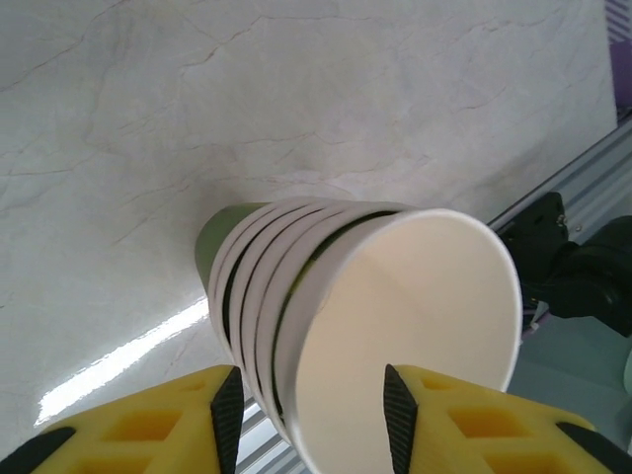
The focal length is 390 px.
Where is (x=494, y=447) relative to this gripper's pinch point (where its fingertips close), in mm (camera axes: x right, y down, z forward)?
(26, -4, -36)

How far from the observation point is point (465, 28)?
344 millimetres

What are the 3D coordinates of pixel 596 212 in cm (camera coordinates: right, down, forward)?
(36.4, -3.2, 48.7)

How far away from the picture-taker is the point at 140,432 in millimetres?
69

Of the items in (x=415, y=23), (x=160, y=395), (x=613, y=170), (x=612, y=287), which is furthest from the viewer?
(x=613, y=170)

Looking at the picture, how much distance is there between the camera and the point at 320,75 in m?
0.288

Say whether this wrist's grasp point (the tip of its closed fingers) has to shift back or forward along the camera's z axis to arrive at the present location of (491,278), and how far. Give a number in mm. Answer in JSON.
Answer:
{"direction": "forward", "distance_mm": 40}

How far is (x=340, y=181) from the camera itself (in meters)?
0.310

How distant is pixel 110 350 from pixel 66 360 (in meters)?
0.025

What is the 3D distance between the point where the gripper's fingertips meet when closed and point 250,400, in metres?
0.235

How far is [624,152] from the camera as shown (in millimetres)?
495

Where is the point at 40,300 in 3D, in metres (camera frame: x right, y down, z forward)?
(-0.161, 0.037, 0.230)

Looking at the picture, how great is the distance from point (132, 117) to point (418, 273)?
193 mm

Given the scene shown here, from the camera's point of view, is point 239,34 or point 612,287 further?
point 612,287

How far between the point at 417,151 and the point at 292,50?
138mm

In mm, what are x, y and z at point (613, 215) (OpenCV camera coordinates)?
(401, -30, 507)

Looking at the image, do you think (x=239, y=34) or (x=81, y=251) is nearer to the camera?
(x=81, y=251)

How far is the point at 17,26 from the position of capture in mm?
205

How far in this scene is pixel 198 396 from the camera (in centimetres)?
7.3

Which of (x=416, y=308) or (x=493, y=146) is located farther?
(x=493, y=146)

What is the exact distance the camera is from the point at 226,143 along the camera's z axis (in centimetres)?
26.5

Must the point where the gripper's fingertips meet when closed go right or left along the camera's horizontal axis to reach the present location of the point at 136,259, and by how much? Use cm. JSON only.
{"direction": "left", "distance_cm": 11.3}

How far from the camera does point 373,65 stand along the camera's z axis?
30.7 cm

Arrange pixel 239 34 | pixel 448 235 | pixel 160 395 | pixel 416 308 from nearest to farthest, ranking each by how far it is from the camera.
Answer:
pixel 160 395, pixel 448 235, pixel 416 308, pixel 239 34

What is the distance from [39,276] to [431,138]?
314 millimetres

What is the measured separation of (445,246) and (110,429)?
11.0 centimetres

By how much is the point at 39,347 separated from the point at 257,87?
216mm
